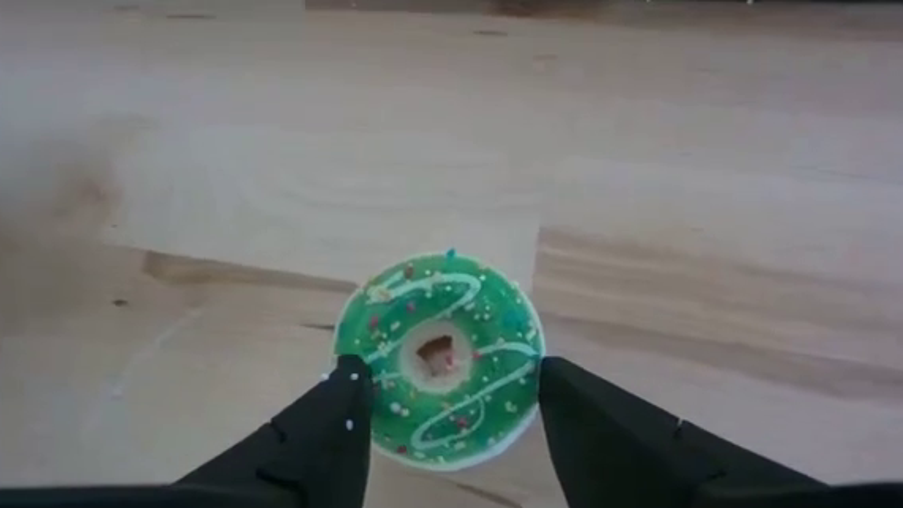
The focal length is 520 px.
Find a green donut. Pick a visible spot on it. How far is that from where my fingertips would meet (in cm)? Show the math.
Where the fingertips would meet: at (457, 376), depth: about 10.9 cm
Green donut: at (440, 322), depth: about 10.8 cm
Forward = object depth - fingertip depth = 10.8 - 10.9 = -0.1 cm
Right of the fingertips: about -0.4 cm
Down from the fingertips: about -1.2 cm
Straight-line distance = sqrt(forward^2 + right^2 + down^2) = sqrt((-0.1)^2 + (-0.4)^2 + (-1.2)^2) = 1.3 cm
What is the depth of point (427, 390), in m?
0.106
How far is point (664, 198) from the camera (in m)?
0.129
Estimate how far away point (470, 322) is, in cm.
10.8
